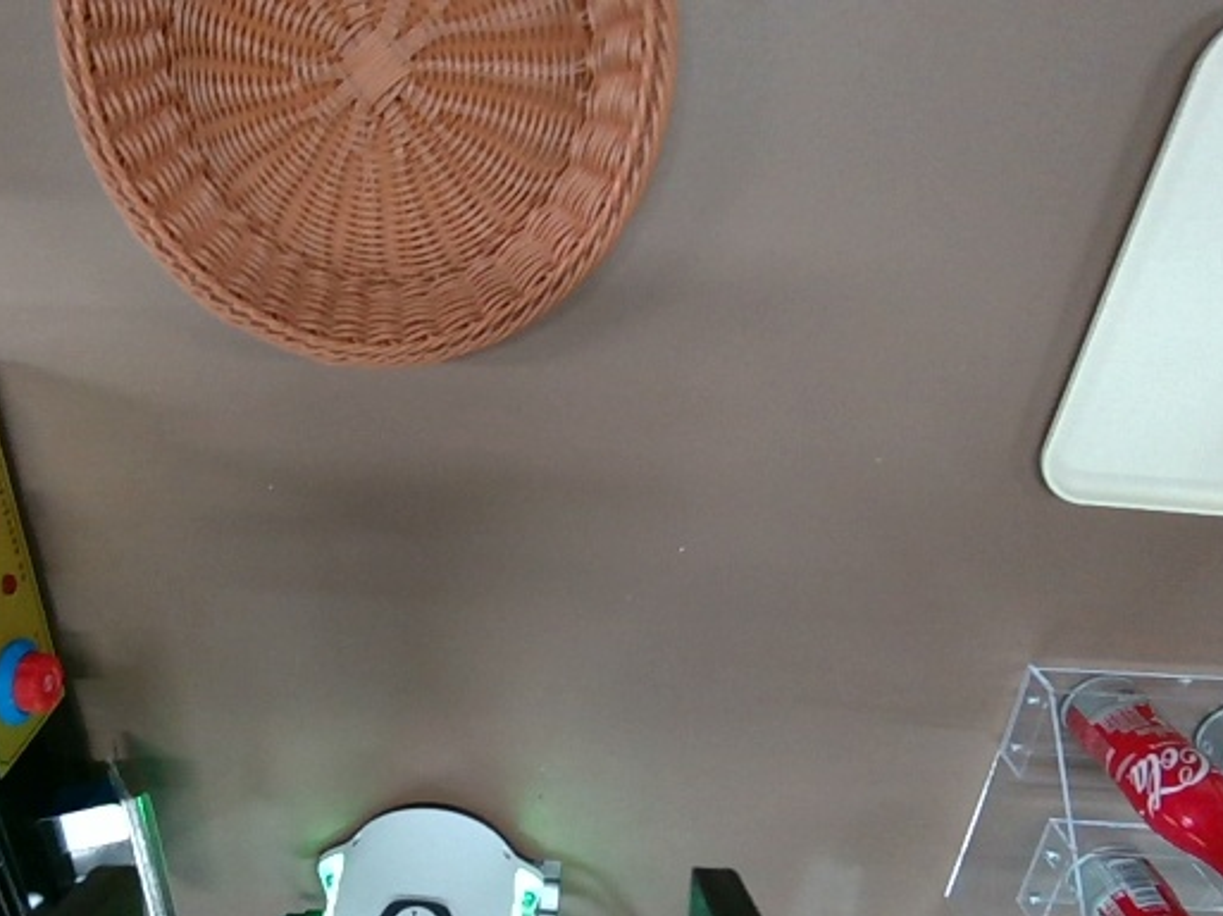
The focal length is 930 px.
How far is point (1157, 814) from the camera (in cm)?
55.3
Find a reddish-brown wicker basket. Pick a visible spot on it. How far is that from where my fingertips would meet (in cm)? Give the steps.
Where the fingertips would meet: at (424, 881), depth: about 16.3 cm
Reddish-brown wicker basket: at (363, 158), depth: about 49.5 cm
Ahead = object depth - fingertip depth = 49.5 - 16.3 = 33.2 cm
Right of the fingertips: about -5.7 cm
Down from the fingertips: about -28.2 cm
Straight-line distance = sqrt(ahead^2 + right^2 + down^2) = sqrt(33.2^2 + (-5.7)^2 + (-28.2)^2) = 43.9 cm
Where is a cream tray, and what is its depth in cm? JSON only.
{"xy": [1164, 356], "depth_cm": 52.9}
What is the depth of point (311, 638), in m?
0.673
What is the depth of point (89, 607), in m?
0.670
